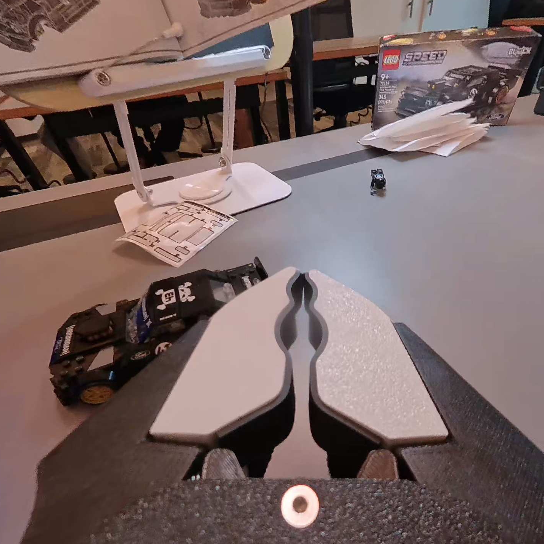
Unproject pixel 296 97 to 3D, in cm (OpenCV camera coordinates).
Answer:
(6.1, -36.9, 68.7)

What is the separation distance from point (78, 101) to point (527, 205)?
492 millimetres

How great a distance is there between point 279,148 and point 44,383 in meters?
0.53

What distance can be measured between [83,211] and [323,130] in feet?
7.97

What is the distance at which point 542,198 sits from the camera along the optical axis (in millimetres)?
358

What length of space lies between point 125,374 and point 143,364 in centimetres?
1.4

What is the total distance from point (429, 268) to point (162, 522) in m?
0.29

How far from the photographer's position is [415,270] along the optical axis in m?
0.28

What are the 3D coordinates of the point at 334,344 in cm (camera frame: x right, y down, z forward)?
(1.8, 2.1, 8.4)

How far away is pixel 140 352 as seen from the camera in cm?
21.7

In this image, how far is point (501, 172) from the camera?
0.43 meters

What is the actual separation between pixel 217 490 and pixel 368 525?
0.080 feet

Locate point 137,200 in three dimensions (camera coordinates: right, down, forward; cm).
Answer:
(-18.7, -10.0, 47.7)

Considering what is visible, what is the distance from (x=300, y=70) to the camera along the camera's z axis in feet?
2.10

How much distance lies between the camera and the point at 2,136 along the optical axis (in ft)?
5.30

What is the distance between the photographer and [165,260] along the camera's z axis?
13.64 inches

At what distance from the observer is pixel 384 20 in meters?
4.49

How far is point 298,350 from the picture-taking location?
23.0 cm
